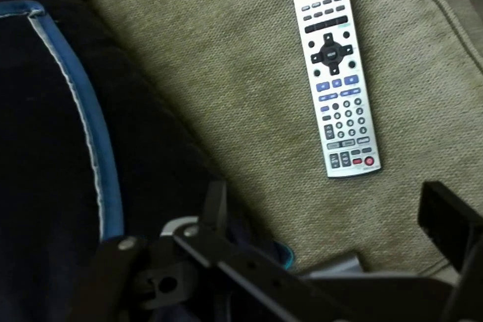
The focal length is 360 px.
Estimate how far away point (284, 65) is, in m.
0.368
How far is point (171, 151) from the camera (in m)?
0.311
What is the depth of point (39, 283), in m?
0.217
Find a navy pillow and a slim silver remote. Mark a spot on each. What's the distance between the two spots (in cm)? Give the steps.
Navy pillow: at (12, 129), depth: about 24.5 cm
Slim silver remote: at (337, 77), depth: about 33.8 cm
Gap in the image plane: about 24.6 cm
Depth gap = 33.8 - 24.5 = 9.3 cm
Straight-line distance = sqrt(gap in the image plane^2 + depth gap^2) = sqrt(24.6^2 + 9.3^2) = 26.3 cm
